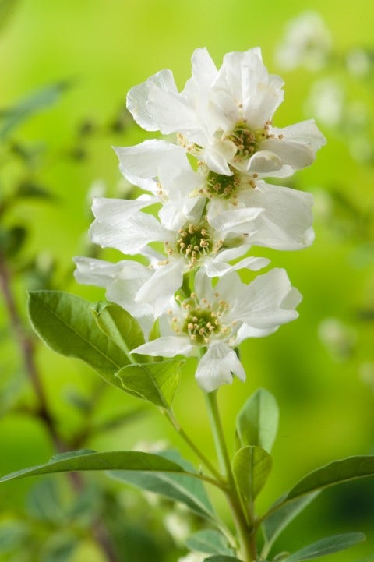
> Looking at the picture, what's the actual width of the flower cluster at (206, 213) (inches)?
1.9 inches.
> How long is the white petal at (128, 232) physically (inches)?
0.7 inches.
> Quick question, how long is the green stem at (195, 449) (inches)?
0.9 inches.
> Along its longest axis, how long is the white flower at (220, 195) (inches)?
1.8 inches.
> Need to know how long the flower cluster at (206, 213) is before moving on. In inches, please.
2.9 inches.
